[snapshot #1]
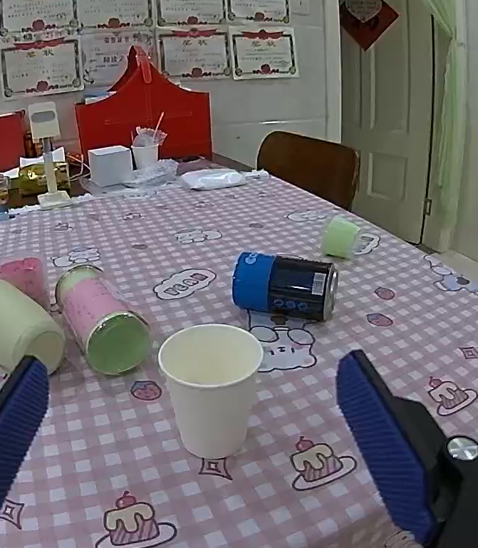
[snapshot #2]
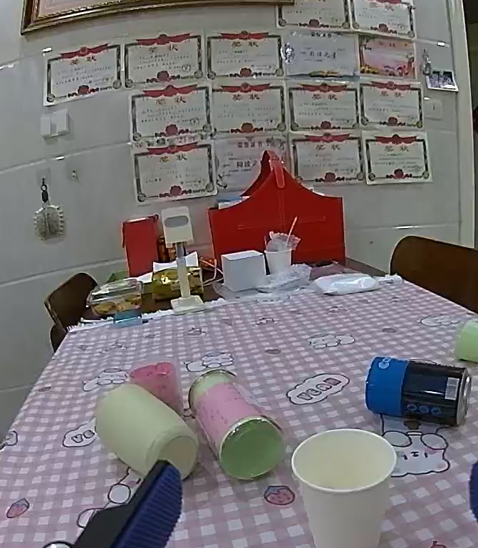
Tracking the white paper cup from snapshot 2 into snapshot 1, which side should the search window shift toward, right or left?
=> left
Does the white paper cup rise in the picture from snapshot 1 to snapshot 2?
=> no
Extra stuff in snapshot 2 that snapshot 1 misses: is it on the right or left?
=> left
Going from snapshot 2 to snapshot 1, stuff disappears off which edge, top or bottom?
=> top
